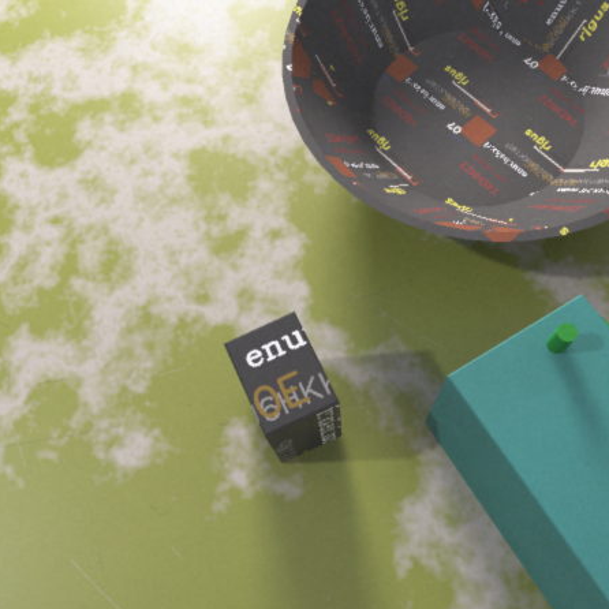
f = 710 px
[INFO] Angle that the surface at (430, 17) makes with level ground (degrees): 50 deg
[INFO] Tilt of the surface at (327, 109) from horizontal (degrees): 52 deg
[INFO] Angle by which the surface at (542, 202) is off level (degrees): 50 deg
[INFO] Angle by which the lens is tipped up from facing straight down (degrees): 21 deg
